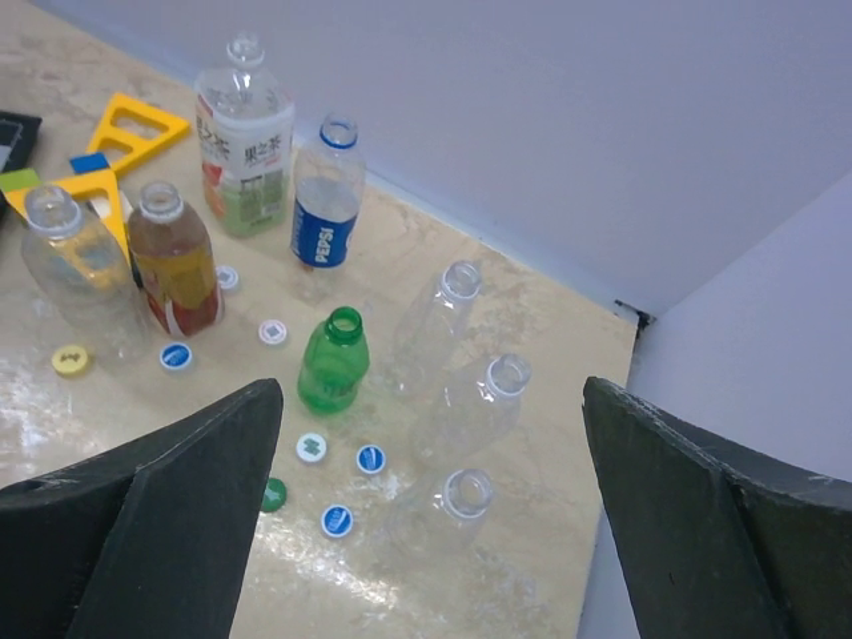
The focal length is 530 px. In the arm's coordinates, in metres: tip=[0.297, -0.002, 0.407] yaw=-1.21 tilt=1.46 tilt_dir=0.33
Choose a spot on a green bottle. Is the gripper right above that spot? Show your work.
Green bottle: at (336, 362)
Where the gripper would land: (312, 575)
Error right in the picture ≈ -0.011 m, after correcting for the viewing angle (in raw pixels, the point is right of the landing spot)
Error up in the picture ≈ 0.150 m
Picture right, in the arm's axes = (cos(yaw), sin(yaw)) = (cos(-1.21), sin(-1.21)) = (0.353, -0.936)
Picture up, in the arm's axes = (-sin(yaw), cos(yaw)) = (0.936, 0.353)
Move = error right × picture right + error up × picture up = -0.011 × (0.353, -0.936) + 0.150 × (0.936, 0.353) = (0.137, 0.063) m
Target = tip + move = (0.297, -0.002) + (0.137, 0.063) = (0.434, 0.061) m
Distance to move = √(0.137² + 0.063²) = 0.151 m
Lined up (within 0.02 m)? 0.151 ≥ 0.02, so no
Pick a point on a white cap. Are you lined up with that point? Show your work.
White cap: at (312, 446)
Where the gripper would land: (312, 575)
Error right in the picture ≈ -0.016 m
Error up in the picture ≈ 0.114 m
Picture right, in the arm's axes = (cos(yaw), sin(yaw)) = (cos(-1.21), sin(-1.21)) = (0.353, -0.936)
Picture up, in the arm's axes = (-sin(yaw), cos(yaw)) = (0.936, 0.353)
Move = error right × picture right + error up × picture up = -0.016 × (0.353, -0.936) + 0.114 × (0.936, 0.353) = (0.101, 0.055) m
Target = tip + move = (0.297, -0.002) + (0.101, 0.055) = (0.398, 0.053) m
Distance to move = √(0.101² + 0.055²) = 0.115 m
Lined up (within 0.02 m)? 0.115 ≥ 0.02, so no
